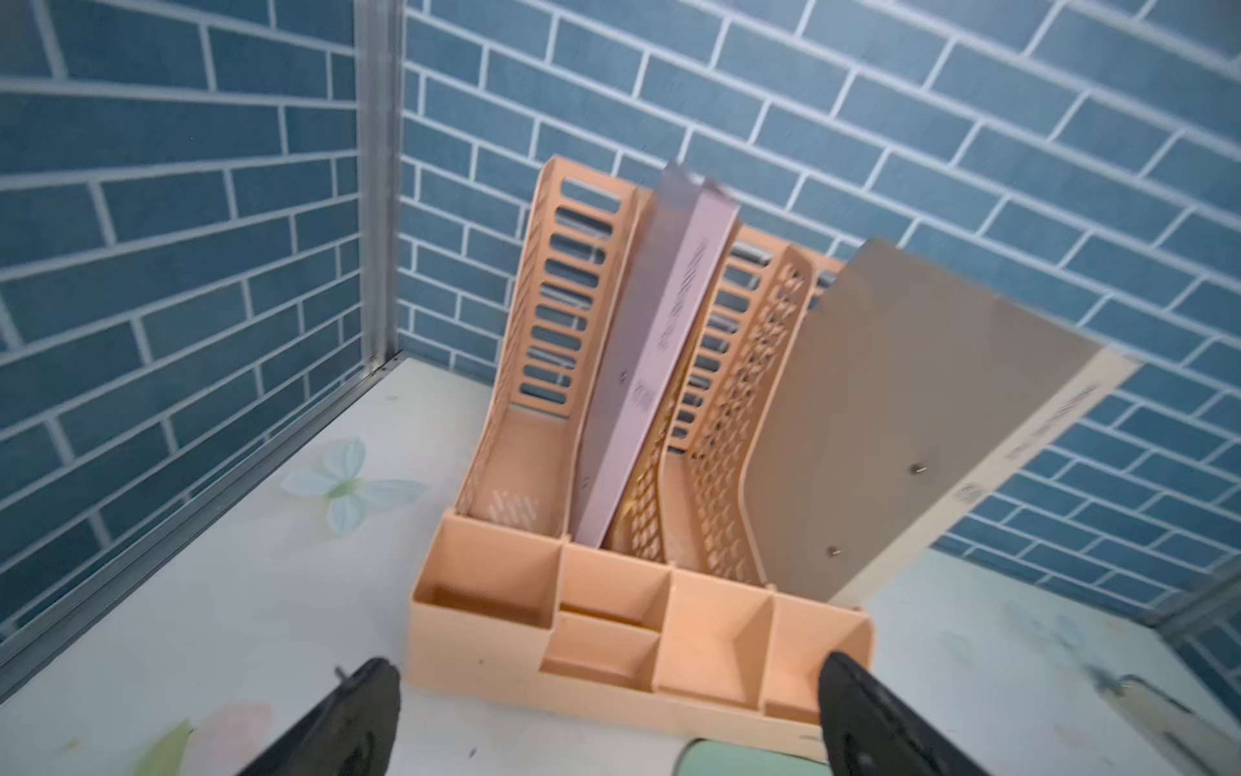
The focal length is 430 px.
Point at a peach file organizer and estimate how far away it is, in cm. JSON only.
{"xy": [549, 623], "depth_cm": 26.8}
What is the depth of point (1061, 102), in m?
0.384
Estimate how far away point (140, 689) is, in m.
0.249
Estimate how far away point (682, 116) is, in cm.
42.5
